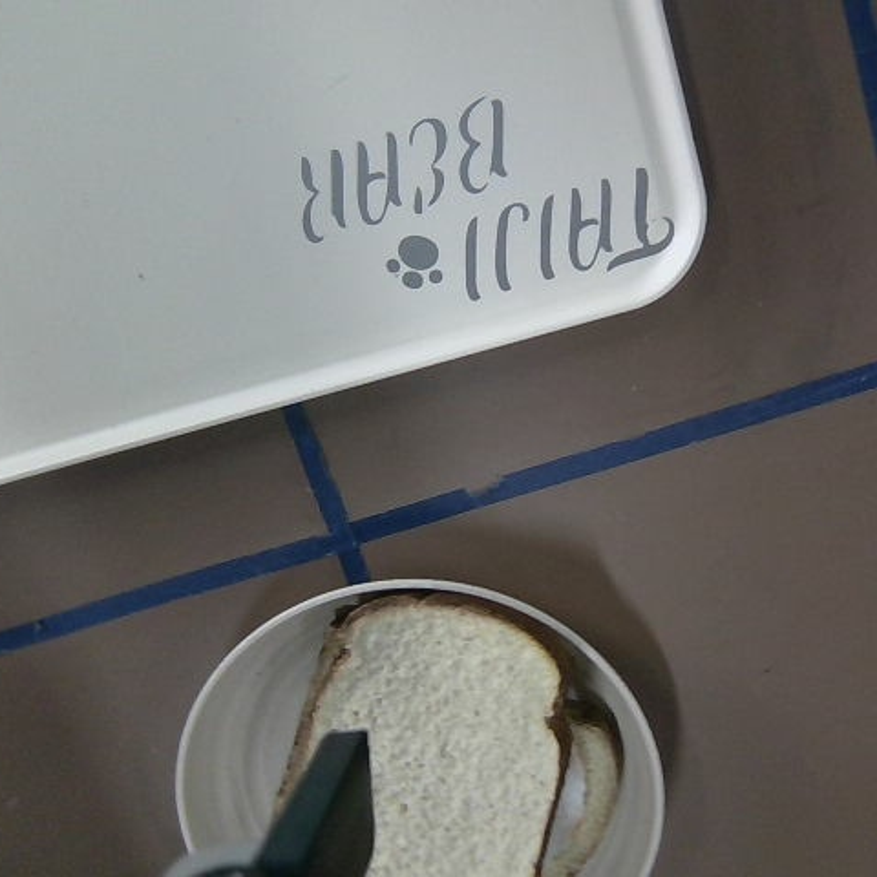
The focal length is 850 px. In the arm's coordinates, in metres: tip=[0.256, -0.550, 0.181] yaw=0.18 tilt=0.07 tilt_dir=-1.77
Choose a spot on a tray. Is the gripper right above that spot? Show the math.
Tray: at (254, 205)
Spot straight below the gripper: (602, 503)
Error right in the picture ≈ -0.128 m
Error up in the picture ≈ 0.118 m
Picture right, in the arm's axes = (cos(yaw), sin(yaw)) = (cos(0.18), sin(0.18)) = (0.984, 0.179)
Picture up, in the arm's axes = (-sin(yaw), cos(yaw)) = (-0.179, 0.984)
Move = error right * picture right + error up * picture up = -0.128 * (0.984, 0.179) + 0.118 * (-0.179, 0.984) = (-0.147, 0.093) m
New position = tip + move = (0.256, -0.550) + (-0.147, 0.093) = (0.109, -0.457) m
Distance to move = sqrt((-0.147)^2 + 0.093^2) = 0.174 m
Lined up (within 0.02 m)? 0.174 >= 0.02, so no
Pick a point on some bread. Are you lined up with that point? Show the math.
Bread: at (454, 689)
Spot straight below the gripper: (602, 503)
Error right in the picture ≈ -0.059 m
Error up in the picture ≈ -0.065 m
Picture right, in the arm's axes = (cos(yaw), sin(yaw)) = (cos(0.18), sin(0.18)) = (0.984, 0.179)
Picture up, in the arm's axes = (-sin(yaw), cos(yaw)) = (-0.179, 0.984)
Move = error right * picture right + error up * picture up = -0.059 * (0.984, 0.179) + (-0.065) * (-0.179, 0.984) = (-0.046, -0.075) m
New position = tip + move = (0.256, -0.550) + (-0.046, -0.075) = (0.210, -0.625) m
Distance to move = sqrt((-0.046)^2 + (-0.075)^2) = 0.088 m
Lined up (within 0.02 m)? 0.088 >= 0.02, so no
